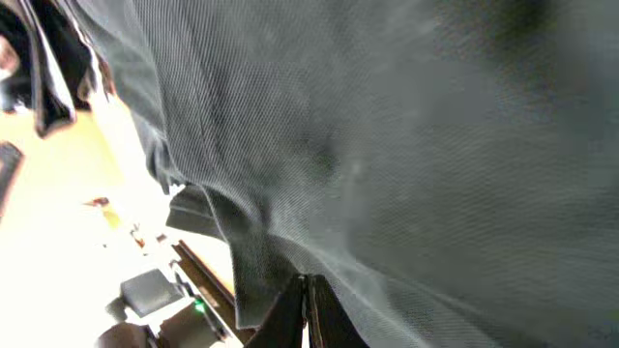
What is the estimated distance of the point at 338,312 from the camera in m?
0.067

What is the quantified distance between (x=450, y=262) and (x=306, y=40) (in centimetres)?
8.2

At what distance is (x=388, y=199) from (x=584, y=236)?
48mm

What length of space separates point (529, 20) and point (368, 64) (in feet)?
0.128

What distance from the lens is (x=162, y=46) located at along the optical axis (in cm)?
12.8

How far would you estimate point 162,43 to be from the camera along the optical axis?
12.7 cm

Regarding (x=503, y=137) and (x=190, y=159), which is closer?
(x=503, y=137)

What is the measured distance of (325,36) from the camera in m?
0.093

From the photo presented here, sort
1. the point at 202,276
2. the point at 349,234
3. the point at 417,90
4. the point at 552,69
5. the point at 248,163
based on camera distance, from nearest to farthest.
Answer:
1. the point at 552,69
2. the point at 417,90
3. the point at 349,234
4. the point at 248,163
5. the point at 202,276

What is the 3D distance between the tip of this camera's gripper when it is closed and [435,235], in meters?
0.043

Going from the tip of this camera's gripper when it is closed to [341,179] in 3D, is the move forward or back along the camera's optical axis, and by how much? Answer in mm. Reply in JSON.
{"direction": "forward", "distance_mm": 19}

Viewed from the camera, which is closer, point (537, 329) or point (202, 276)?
point (537, 329)

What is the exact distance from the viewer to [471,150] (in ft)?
0.263

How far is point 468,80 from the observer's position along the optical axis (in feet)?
0.243

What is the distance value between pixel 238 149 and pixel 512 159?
10.0 centimetres

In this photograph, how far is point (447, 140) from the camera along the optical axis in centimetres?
8.4

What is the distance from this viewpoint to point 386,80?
3.49 inches

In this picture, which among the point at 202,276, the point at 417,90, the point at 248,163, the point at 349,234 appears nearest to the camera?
the point at 417,90

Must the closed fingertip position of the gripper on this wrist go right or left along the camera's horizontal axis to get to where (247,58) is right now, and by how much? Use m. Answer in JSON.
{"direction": "left", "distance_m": 0.021}

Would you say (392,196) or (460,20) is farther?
(392,196)

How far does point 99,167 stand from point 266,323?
84.4 cm

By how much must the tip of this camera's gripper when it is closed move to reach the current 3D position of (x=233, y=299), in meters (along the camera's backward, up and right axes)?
(-0.284, -0.118, -0.088)

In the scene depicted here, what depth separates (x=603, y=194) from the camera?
6.6cm

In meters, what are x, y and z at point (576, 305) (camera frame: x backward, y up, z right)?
(-0.079, -0.034, 0.069)

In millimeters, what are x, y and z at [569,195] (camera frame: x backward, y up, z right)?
(-70, -5, 59)

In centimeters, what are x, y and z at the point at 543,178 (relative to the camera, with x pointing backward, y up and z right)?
(-7.2, -0.1, 5.5)

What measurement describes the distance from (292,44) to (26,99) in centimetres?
41.1
